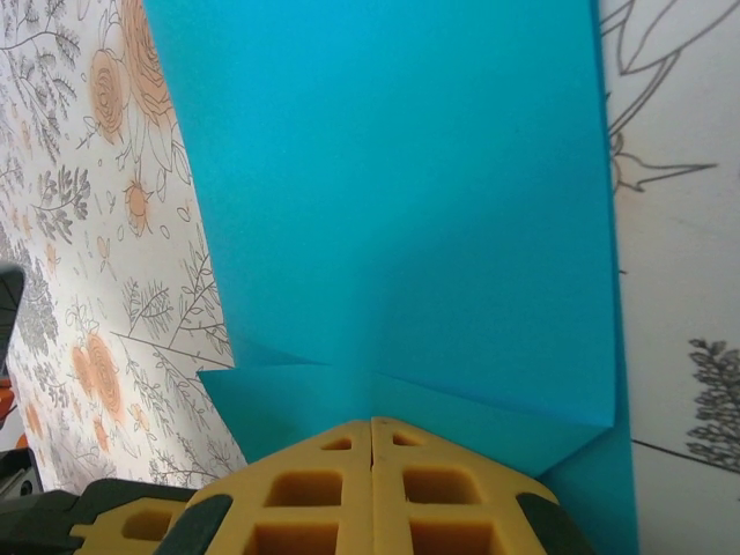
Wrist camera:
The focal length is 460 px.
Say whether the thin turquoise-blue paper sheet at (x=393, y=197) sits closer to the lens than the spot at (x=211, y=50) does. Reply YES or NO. YES
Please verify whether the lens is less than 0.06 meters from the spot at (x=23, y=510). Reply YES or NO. NO
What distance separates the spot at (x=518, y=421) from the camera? around 7.1 centimeters
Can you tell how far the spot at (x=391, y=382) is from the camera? around 8.9 centimeters
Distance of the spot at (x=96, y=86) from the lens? around 15.7 centimeters
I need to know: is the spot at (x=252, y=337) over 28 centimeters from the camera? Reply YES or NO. NO
